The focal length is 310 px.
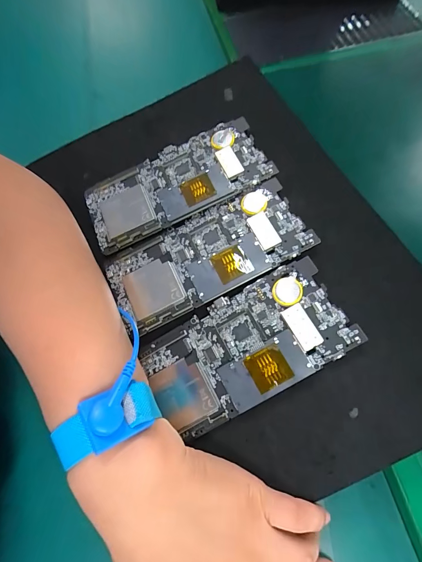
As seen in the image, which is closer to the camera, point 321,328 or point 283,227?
point 321,328

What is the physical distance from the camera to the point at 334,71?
37.5cm

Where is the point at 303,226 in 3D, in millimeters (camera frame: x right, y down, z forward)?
(69, -41, 228)

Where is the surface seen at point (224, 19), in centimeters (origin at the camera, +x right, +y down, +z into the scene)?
(1.7, -32.7, 38.8)

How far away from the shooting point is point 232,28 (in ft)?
1.263

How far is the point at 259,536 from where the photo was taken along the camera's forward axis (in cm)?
16.9

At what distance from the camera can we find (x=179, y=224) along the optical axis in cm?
24.8

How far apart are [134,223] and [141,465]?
0.561 ft

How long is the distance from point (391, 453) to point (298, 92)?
420mm

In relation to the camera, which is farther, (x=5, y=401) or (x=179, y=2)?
(x=179, y=2)

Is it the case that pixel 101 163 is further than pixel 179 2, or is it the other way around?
pixel 179 2

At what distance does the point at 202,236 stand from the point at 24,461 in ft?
0.749

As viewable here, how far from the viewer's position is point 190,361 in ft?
0.713

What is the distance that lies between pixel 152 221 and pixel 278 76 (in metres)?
0.263

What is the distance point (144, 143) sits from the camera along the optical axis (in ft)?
0.925

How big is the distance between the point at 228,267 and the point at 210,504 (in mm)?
147

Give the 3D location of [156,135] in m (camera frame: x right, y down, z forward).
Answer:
(-0.050, -0.134, 0.284)

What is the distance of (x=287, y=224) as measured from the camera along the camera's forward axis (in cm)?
23.2

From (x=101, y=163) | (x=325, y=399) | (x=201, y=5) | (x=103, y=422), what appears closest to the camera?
(x=103, y=422)

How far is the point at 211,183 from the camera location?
24.8 centimetres

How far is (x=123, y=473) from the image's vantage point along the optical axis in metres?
0.149

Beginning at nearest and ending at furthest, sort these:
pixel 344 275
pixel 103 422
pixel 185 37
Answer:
pixel 103 422
pixel 344 275
pixel 185 37

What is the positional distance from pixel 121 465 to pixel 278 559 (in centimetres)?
10.9
